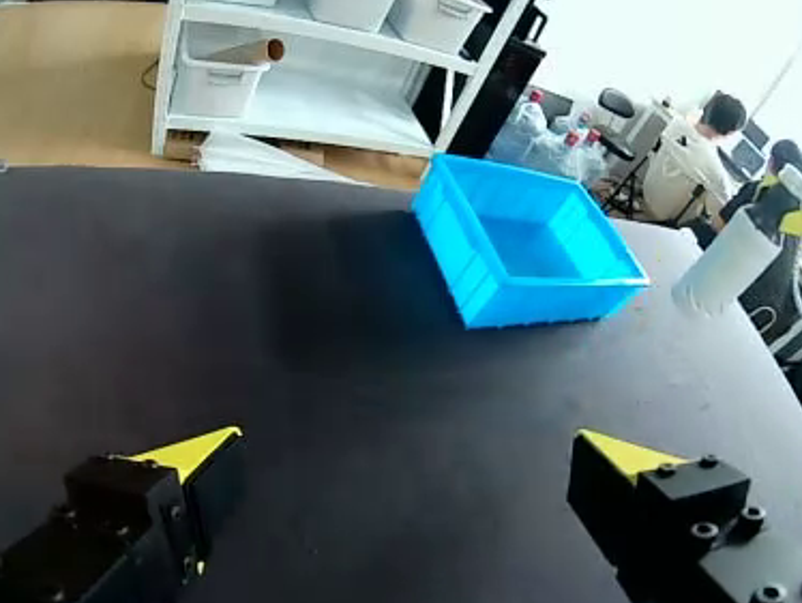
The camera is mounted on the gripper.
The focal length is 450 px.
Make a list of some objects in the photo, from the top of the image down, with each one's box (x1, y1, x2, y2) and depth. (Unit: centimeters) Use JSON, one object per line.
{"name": "cardboard tube", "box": [206, 39, 285, 64], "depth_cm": 130.1}
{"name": "white plastic bin", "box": [172, 45, 270, 118], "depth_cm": 131.9}
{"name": "white metal shelf", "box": [167, 67, 433, 157], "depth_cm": 158.9}
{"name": "black office chair", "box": [598, 88, 637, 217], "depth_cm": 212.9}
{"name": "clear plastic bottle", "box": [487, 90, 547, 165], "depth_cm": 192.7}
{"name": "clear plastic bottle", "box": [523, 131, 581, 178], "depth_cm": 181.0}
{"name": "blue plastic bin", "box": [412, 155, 650, 328], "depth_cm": 51.3}

